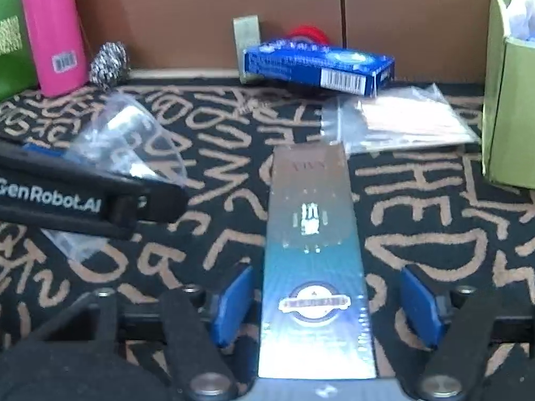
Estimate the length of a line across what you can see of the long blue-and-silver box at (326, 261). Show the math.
Physical size ≈ 3.2 cm
Edge pixels: (264, 261), (361, 261)
Size in the image = 361 - 264 = 97 px
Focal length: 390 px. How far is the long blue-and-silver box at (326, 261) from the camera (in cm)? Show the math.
Depth = focal length × physical size / size in the image = 390 × 3.2 / 97 = 12.9 cm
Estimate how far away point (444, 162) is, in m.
0.236
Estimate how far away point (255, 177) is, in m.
0.229
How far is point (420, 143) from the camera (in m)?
0.246
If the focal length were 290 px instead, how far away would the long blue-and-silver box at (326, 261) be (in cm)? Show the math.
Depth = focal length × physical size / size in the image = 290 × 3.2 / 97 = 9.6 cm
